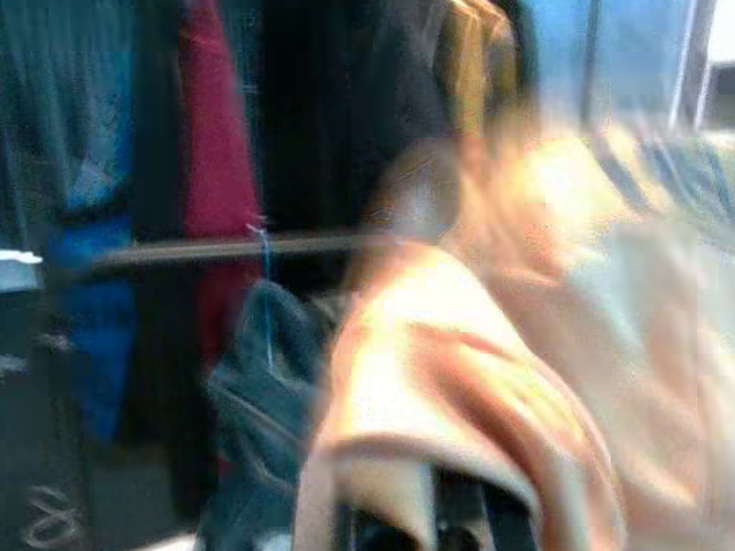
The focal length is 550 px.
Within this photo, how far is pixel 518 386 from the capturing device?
0.249 feet

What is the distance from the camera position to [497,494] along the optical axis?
6.9cm

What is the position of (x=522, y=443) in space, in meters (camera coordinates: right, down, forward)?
(0.020, 0.022, 0.072)

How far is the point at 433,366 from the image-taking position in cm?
7.6

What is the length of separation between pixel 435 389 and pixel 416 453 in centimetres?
1.0

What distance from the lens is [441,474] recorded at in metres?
0.066

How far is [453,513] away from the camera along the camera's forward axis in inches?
2.54

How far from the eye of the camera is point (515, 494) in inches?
2.69

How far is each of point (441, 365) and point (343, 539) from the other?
0.026 meters

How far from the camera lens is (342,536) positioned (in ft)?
0.205

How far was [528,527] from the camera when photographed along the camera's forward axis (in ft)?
0.217

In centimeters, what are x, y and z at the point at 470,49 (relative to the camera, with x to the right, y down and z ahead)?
(14.2, -31.0, 76.2)

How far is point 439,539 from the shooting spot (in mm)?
64

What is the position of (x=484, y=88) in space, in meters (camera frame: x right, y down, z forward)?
(0.168, -0.268, 0.798)
